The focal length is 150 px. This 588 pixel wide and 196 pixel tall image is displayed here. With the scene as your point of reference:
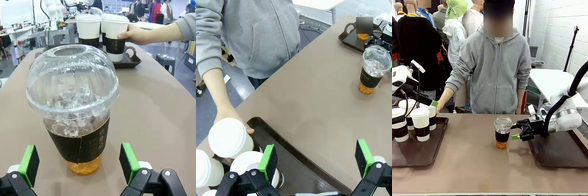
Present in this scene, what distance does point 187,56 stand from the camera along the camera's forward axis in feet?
9.159

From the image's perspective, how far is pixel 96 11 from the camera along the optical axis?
6.656ft

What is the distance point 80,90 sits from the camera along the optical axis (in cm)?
11.2

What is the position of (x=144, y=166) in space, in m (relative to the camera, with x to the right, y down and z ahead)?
(0.033, 0.049, 0.095)

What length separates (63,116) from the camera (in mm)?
110

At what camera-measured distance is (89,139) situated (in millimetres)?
142

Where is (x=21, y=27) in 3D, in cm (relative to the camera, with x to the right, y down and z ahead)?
(-118.2, -110.7, 190.1)

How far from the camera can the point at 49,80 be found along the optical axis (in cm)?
11.4

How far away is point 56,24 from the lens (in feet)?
6.631

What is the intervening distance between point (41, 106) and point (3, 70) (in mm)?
3107

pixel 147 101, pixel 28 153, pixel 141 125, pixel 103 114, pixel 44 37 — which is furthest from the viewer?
pixel 44 37

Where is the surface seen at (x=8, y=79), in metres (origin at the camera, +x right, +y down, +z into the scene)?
(-0.325, -0.068, 0.464)

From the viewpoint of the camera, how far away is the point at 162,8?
3.928m

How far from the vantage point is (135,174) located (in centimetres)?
9.2

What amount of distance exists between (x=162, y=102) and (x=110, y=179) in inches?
9.54

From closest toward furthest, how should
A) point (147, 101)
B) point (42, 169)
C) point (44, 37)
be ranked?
point (42, 169) < point (147, 101) < point (44, 37)

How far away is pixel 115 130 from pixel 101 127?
0.486ft

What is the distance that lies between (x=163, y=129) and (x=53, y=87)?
252 mm

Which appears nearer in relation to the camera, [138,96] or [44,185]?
[44,185]

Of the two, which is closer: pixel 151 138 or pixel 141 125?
pixel 151 138

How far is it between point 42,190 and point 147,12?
746.2 cm

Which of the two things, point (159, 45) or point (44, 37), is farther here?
point (159, 45)

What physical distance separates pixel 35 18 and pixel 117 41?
2.261m
